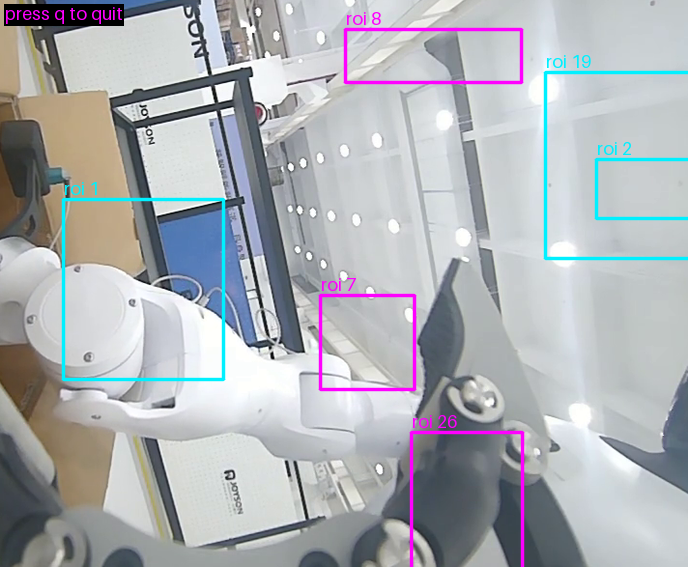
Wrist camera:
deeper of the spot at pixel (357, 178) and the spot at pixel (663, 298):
the spot at pixel (357, 178)
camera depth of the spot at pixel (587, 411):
4.96m
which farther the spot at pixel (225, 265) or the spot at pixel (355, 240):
the spot at pixel (355, 240)
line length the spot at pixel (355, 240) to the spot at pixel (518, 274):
2.30m
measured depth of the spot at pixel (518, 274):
5.29m
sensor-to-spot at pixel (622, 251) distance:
4.52m
